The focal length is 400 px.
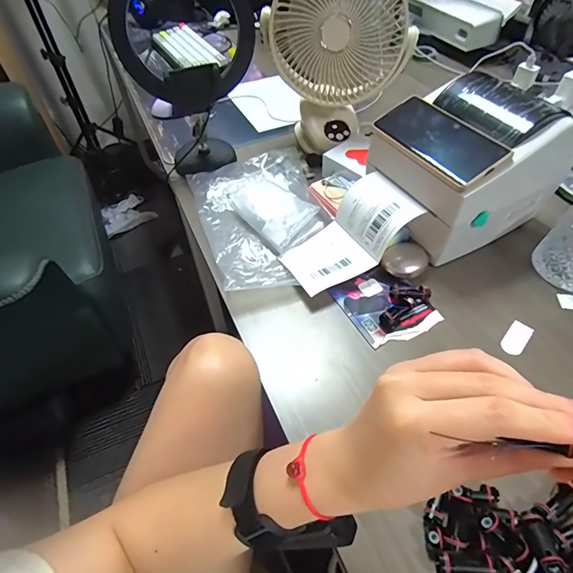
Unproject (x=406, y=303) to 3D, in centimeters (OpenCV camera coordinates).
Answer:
(14.7, 2.1, 48.6)

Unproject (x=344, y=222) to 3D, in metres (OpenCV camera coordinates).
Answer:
(0.080, -0.088, 0.546)

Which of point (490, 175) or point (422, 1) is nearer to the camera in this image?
point (490, 175)

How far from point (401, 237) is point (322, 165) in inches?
7.91

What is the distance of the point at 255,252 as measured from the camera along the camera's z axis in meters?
0.564

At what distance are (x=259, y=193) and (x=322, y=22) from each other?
0.824 feet

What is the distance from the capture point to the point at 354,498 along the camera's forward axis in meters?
0.231

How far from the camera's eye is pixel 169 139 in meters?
0.763

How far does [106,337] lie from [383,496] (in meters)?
1.015

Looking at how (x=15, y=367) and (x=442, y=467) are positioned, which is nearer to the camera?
(x=442, y=467)

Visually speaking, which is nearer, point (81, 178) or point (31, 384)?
point (31, 384)

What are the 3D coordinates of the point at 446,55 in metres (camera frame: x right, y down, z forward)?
(0.388, -0.561, 0.960)

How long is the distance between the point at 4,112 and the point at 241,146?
3.373 feet

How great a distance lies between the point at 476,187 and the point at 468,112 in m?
0.121

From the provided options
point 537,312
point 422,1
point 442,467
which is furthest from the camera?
point 422,1

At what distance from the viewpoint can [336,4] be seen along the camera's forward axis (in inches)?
21.37

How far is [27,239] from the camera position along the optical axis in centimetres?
111.7

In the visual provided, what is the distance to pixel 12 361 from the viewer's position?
94.3 centimetres

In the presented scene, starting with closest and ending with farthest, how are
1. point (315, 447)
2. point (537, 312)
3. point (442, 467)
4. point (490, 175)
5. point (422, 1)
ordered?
point (442, 467) < point (315, 447) < point (490, 175) < point (537, 312) < point (422, 1)

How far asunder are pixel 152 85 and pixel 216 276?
11.50 inches

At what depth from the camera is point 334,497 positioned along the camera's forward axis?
237 mm

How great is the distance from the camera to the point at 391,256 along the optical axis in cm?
52.1

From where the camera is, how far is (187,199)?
656mm
